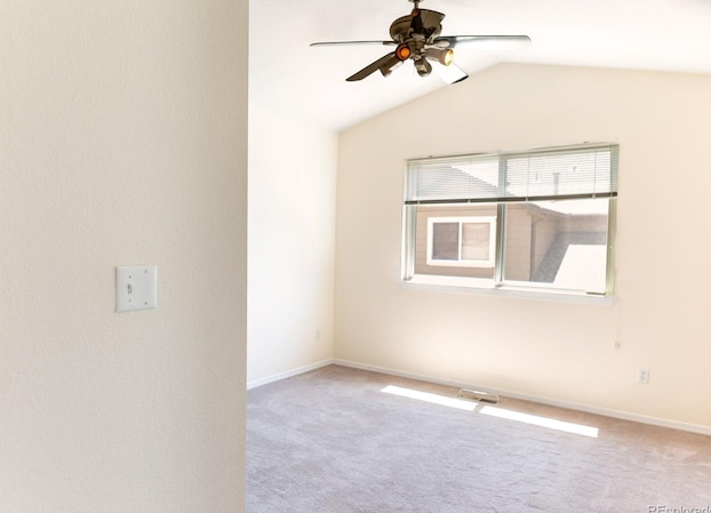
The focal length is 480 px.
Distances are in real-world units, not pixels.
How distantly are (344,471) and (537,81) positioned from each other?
3.29m

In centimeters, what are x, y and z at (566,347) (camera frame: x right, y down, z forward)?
(168, 73, 381)

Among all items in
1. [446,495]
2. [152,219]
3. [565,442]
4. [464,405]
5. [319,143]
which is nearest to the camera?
[152,219]

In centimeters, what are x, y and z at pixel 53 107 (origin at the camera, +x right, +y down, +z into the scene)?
(-56, -28, 89)

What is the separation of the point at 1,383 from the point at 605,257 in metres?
3.88

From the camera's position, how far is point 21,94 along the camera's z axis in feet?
2.76

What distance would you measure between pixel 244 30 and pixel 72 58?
17.1 inches

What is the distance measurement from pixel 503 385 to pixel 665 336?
50.4 inches

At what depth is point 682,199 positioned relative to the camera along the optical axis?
337 cm

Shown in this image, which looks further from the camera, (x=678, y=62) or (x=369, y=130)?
(x=369, y=130)

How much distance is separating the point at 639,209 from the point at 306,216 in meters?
2.83

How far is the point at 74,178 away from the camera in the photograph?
3.03 feet

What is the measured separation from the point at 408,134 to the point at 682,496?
342cm

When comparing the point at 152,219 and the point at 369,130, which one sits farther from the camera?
the point at 369,130

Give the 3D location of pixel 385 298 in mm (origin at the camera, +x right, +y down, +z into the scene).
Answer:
(301, 420, 4743)

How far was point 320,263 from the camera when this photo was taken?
491 cm

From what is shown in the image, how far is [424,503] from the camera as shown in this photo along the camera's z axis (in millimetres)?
2351

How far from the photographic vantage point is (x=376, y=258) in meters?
4.80

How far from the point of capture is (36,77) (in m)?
0.86

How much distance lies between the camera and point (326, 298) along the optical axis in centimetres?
501

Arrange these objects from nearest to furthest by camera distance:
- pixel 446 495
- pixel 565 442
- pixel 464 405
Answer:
pixel 446 495 < pixel 565 442 < pixel 464 405

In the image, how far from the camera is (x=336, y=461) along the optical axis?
278 centimetres

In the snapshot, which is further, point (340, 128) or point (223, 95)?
point (340, 128)
